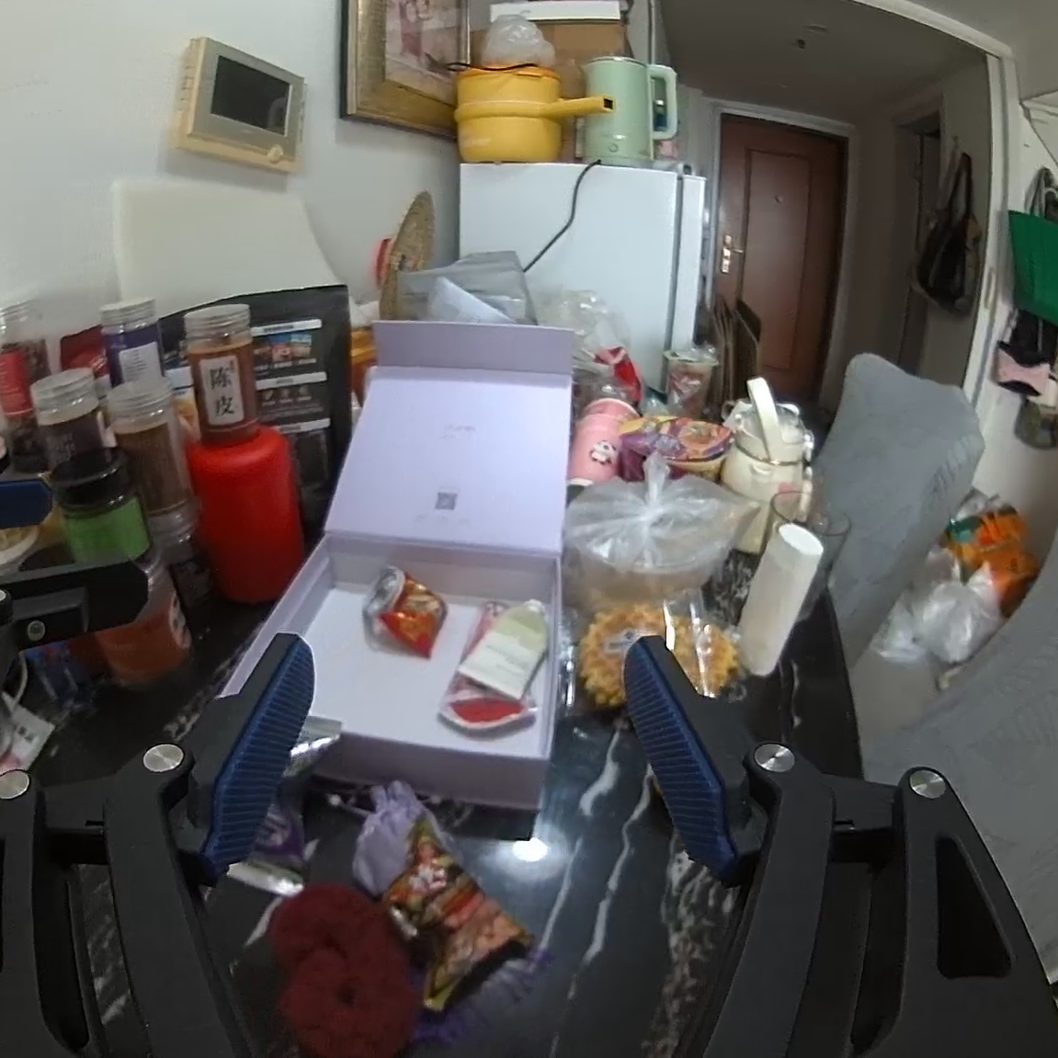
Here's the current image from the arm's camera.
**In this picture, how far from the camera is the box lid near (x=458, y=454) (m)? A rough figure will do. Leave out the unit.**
0.56

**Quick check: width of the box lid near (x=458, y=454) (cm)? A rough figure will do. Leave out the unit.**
22

